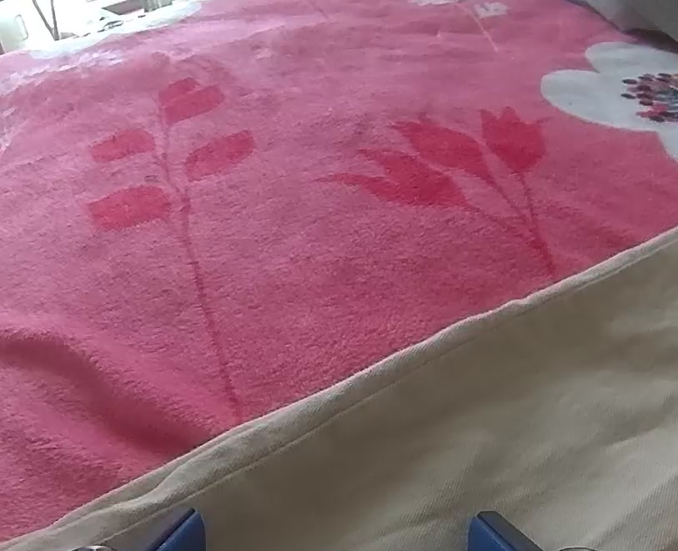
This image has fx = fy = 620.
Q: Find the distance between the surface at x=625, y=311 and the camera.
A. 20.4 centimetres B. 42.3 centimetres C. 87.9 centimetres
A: A. 20.4 centimetres
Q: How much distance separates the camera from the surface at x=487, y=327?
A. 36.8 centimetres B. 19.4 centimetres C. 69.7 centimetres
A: B. 19.4 centimetres
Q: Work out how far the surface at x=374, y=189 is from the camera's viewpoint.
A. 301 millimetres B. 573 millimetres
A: A. 301 millimetres
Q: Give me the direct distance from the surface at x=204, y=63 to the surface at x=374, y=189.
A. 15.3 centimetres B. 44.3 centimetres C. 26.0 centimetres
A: C. 26.0 centimetres
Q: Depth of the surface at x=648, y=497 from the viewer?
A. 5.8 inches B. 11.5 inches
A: A. 5.8 inches
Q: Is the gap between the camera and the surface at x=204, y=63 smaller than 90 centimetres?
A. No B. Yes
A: B. Yes
